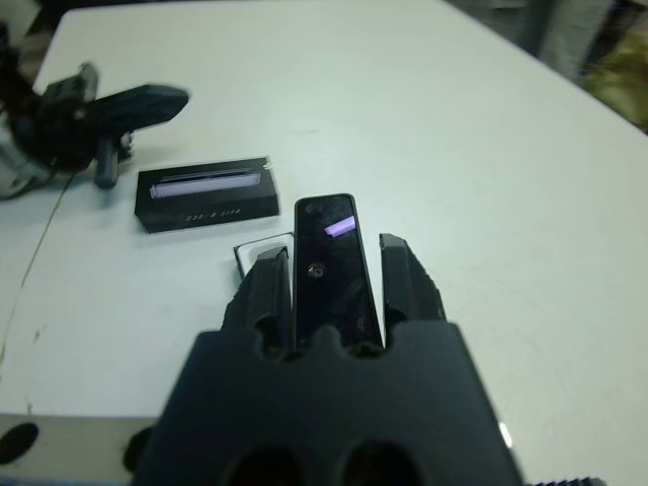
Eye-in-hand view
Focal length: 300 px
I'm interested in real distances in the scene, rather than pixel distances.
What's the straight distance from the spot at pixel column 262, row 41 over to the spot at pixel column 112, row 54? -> 8.0 inches
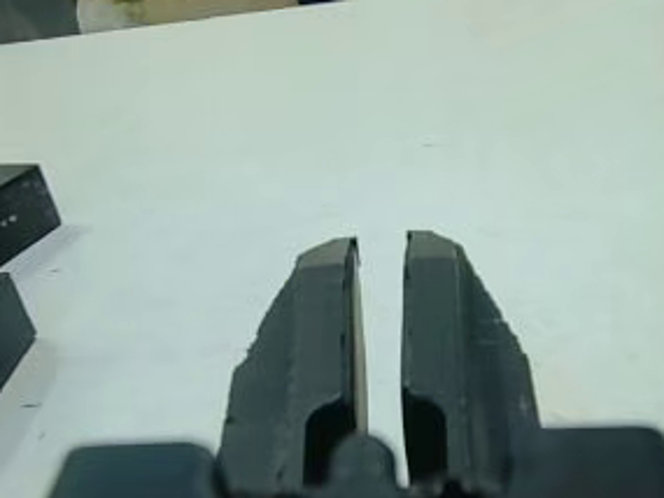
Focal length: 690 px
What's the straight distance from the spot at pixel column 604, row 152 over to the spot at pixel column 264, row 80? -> 9.9 inches
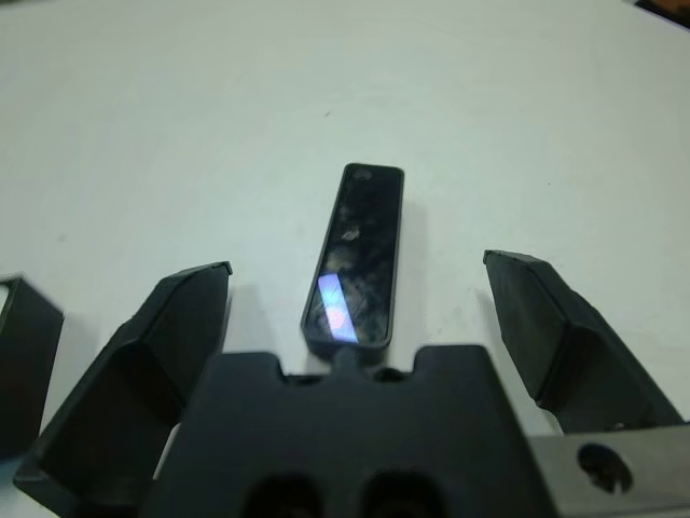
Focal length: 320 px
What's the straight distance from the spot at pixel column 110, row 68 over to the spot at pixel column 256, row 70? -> 3.6 inches
